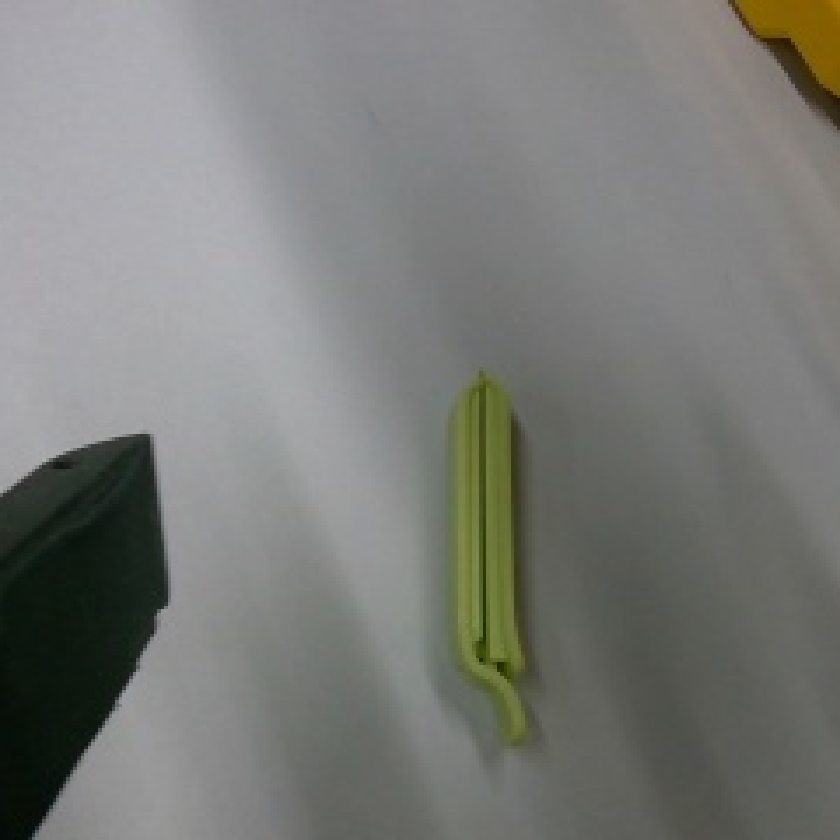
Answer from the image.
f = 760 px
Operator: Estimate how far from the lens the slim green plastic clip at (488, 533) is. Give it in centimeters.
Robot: Its depth is about 13.8 cm.
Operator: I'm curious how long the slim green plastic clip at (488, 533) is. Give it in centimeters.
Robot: Estimated 6.0 cm.
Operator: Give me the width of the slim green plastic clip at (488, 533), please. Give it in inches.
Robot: Somewhere near 0.4 in.
